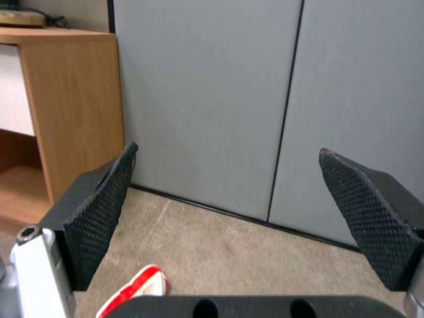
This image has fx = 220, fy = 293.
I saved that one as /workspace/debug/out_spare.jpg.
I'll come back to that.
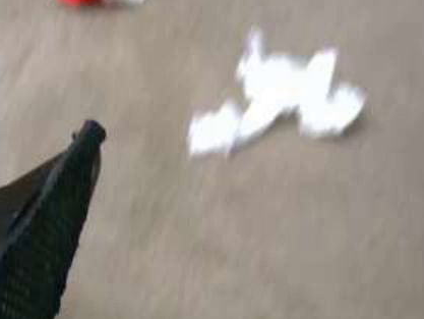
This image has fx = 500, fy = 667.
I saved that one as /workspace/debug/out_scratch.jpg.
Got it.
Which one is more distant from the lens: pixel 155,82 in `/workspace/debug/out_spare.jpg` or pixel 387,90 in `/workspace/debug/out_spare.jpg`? pixel 155,82 in `/workspace/debug/out_spare.jpg`
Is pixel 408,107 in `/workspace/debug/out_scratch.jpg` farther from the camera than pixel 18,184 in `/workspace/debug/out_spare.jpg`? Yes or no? No.
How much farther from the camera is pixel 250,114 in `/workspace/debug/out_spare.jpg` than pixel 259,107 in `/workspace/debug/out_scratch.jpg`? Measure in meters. 0.097
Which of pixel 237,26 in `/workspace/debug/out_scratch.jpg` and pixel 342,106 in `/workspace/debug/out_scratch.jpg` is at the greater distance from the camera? pixel 237,26 in `/workspace/debug/out_scratch.jpg`
